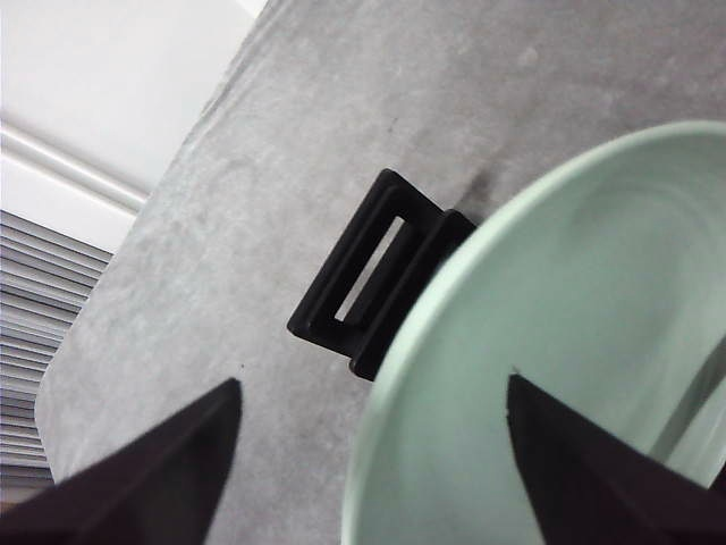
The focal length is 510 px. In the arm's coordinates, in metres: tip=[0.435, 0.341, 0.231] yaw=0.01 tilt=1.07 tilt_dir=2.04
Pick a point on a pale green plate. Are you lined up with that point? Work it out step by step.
Pale green plate: at (588, 288)
Going straight down, the gripper lands at: (420, 411)
Offset right in the image ≈ 0.039 m
Offset up in the image ≈ 0.040 m
Image right, in the arm's axes = (cos(yaw), sin(yaw)) = (cos(0.01), sin(0.01)) = (1.000, 0.010)
Image up, in the arm's axes = (-sin(yaw), cos(yaw)) = (-0.010, 1.000)
Move = offset right × image right + offset up × image up = 0.039 × (1.000, 0.010) + 0.040 × (-0.010, 1.000) = (0.039, 0.040) m
Goal = tip + move = (0.435, 0.341) + (0.039, 0.040) = (0.474, 0.381) m
Distance to move = √(0.039² + 0.040²) = 0.056 m
Lined up (within 0.02 m)? 0.056 ≥ 0.02, so no
